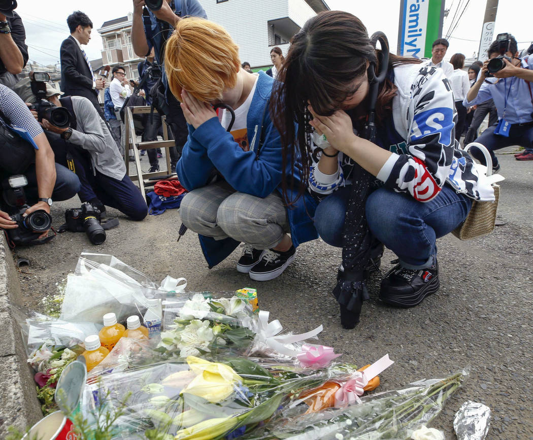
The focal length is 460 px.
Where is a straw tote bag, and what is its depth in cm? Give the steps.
Pixel: (480, 209)
Endpoints: (475, 237), (488, 150)
Size in the image = sqrt((488 - 475)^2 + (237 - 150)^2) = 88 px
Real size ≈ 29.1 cm
Depth = focal length * real size / size in the image = 460 * 29.1 / 88 = 152.1 cm
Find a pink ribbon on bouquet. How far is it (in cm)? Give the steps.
Pixel: (359, 383)
Endpoints: (334, 405), (388, 357)
Size in the image = sqrt((388 - 334)^2 + (405 - 357)^2) = 72 px
Real size ≈ 17.5 cm
Depth = focal length * real size / size in the image = 460 * 17.5 / 72 = 111.8 cm
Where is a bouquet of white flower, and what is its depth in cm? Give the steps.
Pixel: (207, 326)
Endpoints: (161, 333), (253, 323)
Size in the image = sqrt((253 - 161)^2 + (333 - 323)^2) = 93 px
Real size ≈ 23.8 cm
Depth = focal length * real size / size in the image = 460 * 23.8 / 93 = 117.7 cm
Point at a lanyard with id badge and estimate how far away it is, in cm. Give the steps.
Pixel: (502, 122)
Endpoints: (502, 135), (513, 76)
Size in the image = sqrt((513 - 502)^2 + (135 - 76)^2) = 60 px
Real size ≈ 39.1 cm
Depth = focal length * real size / size in the image = 460 * 39.1 / 60 = 299.8 cm
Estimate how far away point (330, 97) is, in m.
1.273
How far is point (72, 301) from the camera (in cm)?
133.9
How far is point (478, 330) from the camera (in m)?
1.431
